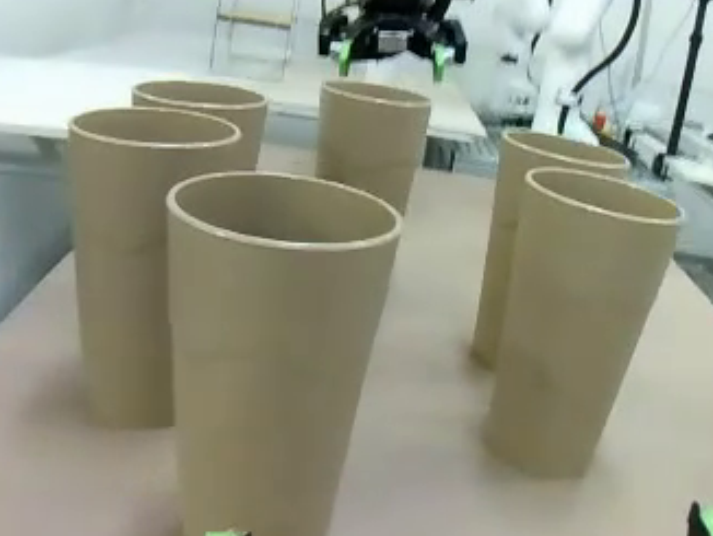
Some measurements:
Seen from the camera, of pixel (283, 303) and pixel (215, 110) the further one is pixel (215, 110).
Pixel (644, 99) is at a depth of 127in.
Straight-line distance, pixel (215, 110) to pixel (283, 303): 9in.
The 3D distance between pixel (141, 7) and pixel (425, 335) comes to 128in.
The distance from the camera to pixel (141, 7) is 134in.
The range from the camera to pixel (294, 305) is 10in.
Depth-wise, of pixel (565, 416) and pixel (425, 335), the nearer is pixel (565, 416).
